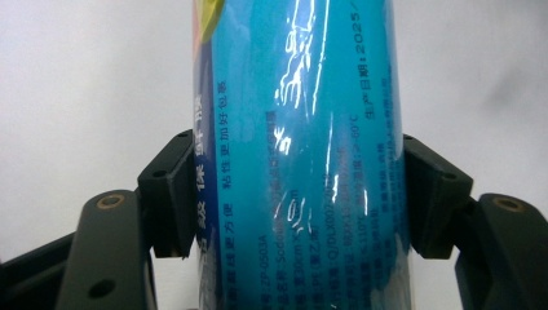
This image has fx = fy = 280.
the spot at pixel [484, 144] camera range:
167 millimeters.
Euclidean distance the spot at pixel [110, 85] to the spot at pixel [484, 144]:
227 millimeters.
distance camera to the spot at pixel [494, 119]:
169 millimeters.
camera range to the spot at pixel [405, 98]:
168 millimeters.
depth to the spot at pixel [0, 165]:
160 millimeters.
